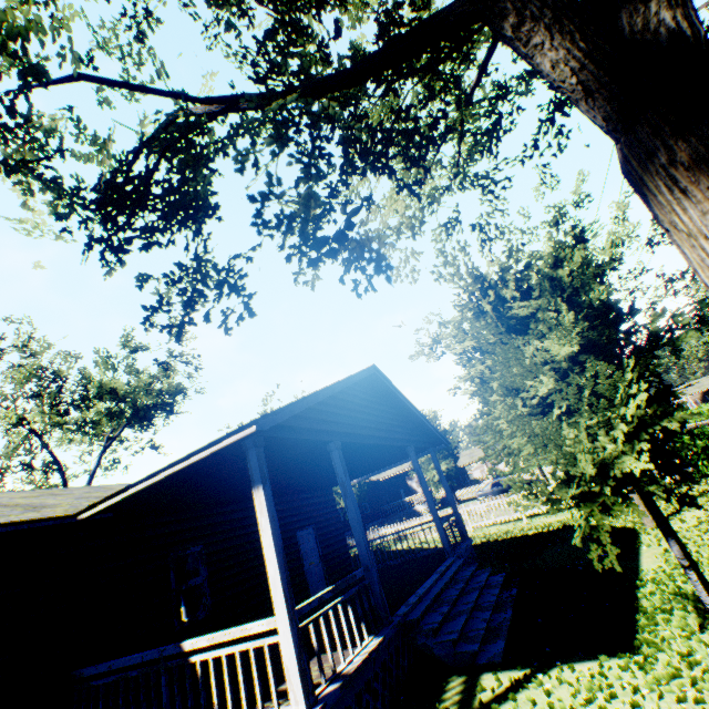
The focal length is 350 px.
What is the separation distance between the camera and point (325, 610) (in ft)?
17.2

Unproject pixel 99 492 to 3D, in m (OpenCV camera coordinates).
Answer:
(-7.25, 3.92, 10.07)

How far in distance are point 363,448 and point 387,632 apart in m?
4.16

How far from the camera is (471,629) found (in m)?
6.82

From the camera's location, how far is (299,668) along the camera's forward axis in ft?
14.3

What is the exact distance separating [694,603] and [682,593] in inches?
17.0

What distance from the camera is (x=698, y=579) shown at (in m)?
4.57

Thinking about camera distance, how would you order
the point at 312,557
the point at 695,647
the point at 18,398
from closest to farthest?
the point at 695,647, the point at 312,557, the point at 18,398

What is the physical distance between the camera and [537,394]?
19.4ft

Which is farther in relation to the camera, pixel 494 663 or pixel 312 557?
pixel 312 557

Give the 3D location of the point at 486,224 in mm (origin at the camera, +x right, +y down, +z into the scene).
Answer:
(1106, -1087, 2961)

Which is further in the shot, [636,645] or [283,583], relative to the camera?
[636,645]

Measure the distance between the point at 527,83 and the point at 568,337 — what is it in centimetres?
331

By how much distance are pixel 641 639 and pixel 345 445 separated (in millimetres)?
5877

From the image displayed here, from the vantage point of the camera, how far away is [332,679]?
4.78 meters

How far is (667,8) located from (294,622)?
19.4ft

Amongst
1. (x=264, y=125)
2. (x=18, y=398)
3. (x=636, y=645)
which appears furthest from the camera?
(x=18, y=398)

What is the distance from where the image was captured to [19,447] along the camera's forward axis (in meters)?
19.8

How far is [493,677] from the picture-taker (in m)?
5.56

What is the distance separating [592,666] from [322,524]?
34.3 feet

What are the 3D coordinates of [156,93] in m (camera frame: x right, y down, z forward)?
(-0.68, -0.90, 1.22)

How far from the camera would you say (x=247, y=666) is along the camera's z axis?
7172mm

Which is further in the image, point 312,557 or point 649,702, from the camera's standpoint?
point 312,557
